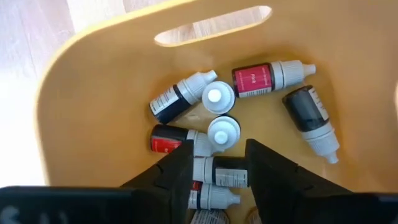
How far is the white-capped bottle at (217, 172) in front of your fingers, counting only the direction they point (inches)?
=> Estimated 0.3 in.
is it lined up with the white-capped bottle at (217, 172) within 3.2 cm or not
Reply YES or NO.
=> YES
